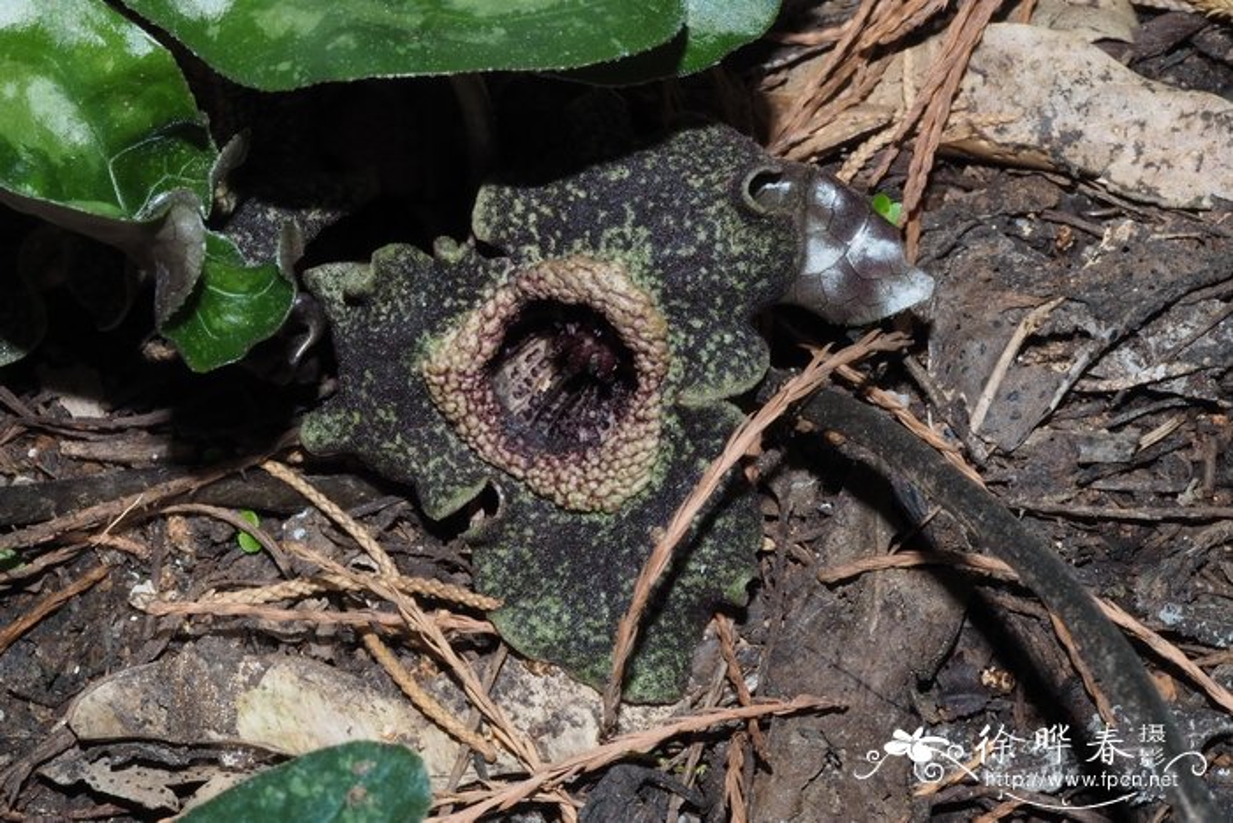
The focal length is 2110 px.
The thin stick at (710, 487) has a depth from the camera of 23.3 cm.
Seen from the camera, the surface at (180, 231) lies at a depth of 21.7 cm.
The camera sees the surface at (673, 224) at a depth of 23.8 cm.
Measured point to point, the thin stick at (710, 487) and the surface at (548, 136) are 4.4 cm apart.
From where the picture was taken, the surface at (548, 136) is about 24.1 cm away.
